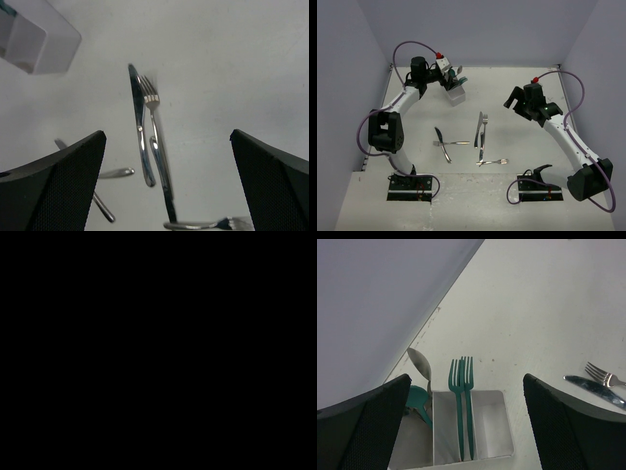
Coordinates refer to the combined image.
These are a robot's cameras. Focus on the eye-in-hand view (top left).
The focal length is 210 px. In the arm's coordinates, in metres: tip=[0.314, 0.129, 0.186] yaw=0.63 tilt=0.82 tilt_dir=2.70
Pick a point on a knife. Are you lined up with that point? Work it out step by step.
Knife: pixel (138, 112)
Spot straight below the gripper: (226, 97)
Error right in the picture ≈ -0.151 m
Error up in the picture ≈ -0.037 m
Picture right, in the arm's axes = (cos(yaw), sin(yaw)) = (cos(0.63), sin(0.63)) = (0.808, 0.589)
Picture up, in the arm's axes = (-sin(yaw), cos(yaw)) = (-0.589, 0.808)
Move = error right × picture right + error up × picture up = -0.151 × (0.808, 0.589) + (-0.037) × (-0.589, 0.808) = (-0.100, -0.119) m
New position = tip + move = (0.314, 0.129) + (-0.100, -0.119) = (0.214, 0.010) m
Distance to move = √((-0.100)² + (-0.119)²) = 0.155 m
Lined up (within 0.02 m)? 0.155 ≥ 0.02, so no
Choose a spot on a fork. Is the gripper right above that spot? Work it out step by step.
Fork: pixel (151, 101)
Spot straight below the gripper: (226, 97)
Error right in the picture ≈ -0.123 m
Error up in the picture ≈ -0.016 m
Picture right, in the arm's axes = (cos(yaw), sin(yaw)) = (cos(0.63), sin(0.63)) = (0.808, 0.589)
Picture up, in the arm's axes = (-sin(yaw), cos(yaw)) = (-0.589, 0.808)
Move = error right × picture right + error up × picture up = -0.123 × (0.808, 0.589) + (-0.016) × (-0.589, 0.808) = (-0.090, -0.085) m
New position = tip + move = (0.314, 0.129) + (-0.090, -0.085) = (0.224, 0.044) m
Distance to move = √((-0.090)² + (-0.085)²) = 0.124 m
Lined up (within 0.02 m)? 0.124 ≥ 0.02, so no
